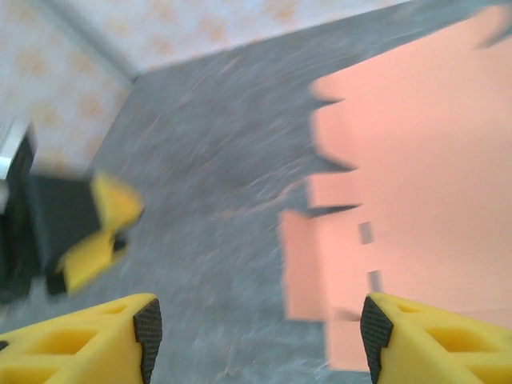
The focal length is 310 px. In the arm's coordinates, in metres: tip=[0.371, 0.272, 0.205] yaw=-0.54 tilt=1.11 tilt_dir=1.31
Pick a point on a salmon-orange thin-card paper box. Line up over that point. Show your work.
Salmon-orange thin-card paper box: pixel (422, 119)
Going straight down, the gripper lands at: (385, 357)
Error right in the image ~ 0.079 m
Error up in the image ~ 0.204 m
Image right, in the arm's axes = (cos(yaw), sin(yaw)) = (cos(-0.54), sin(-0.54)) = (0.858, -0.514)
Image up, in the arm's axes = (-sin(yaw), cos(yaw)) = (0.514, 0.858)
Move = error right * image right + error up * image up = 0.079 * (0.858, -0.514) + 0.204 * (0.514, 0.858) = (0.173, 0.134) m
New position = tip + move = (0.371, 0.272) + (0.173, 0.134) = (0.544, 0.406) m
Length of the move = sqrt(0.173**2 + 0.134**2) = 0.219 m
Lined up before moving (within 0.02 m)? 0.219 >= 0.02, so no
